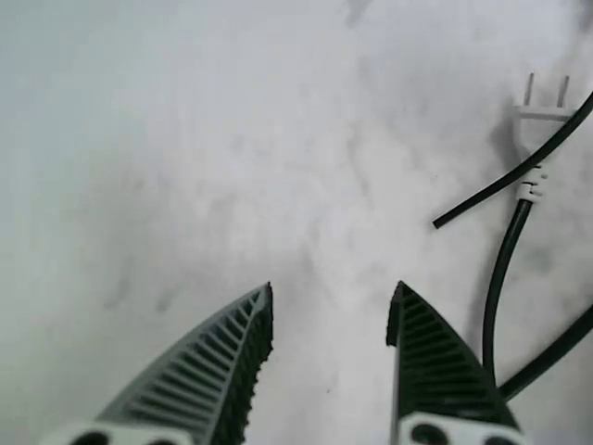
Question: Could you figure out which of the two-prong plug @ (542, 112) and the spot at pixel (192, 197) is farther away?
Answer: The spot at pixel (192, 197).

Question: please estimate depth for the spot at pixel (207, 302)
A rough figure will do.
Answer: About 0.17 meters.

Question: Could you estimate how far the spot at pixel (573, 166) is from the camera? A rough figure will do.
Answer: About 0.15 meters.

